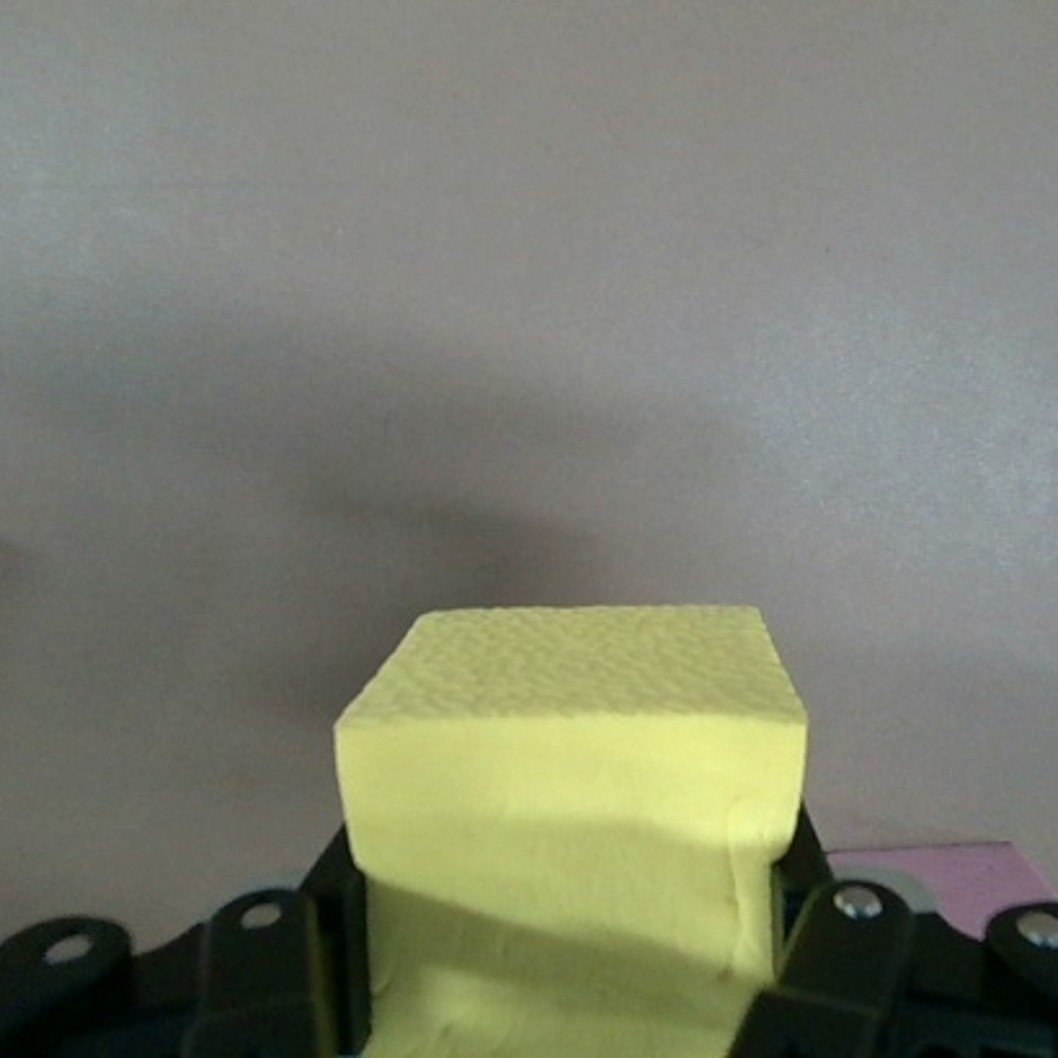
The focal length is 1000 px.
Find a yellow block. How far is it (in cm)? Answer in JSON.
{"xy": [574, 780], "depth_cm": 12.0}
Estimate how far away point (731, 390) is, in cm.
30.2
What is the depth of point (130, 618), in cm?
30.5
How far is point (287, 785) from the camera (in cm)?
30.6
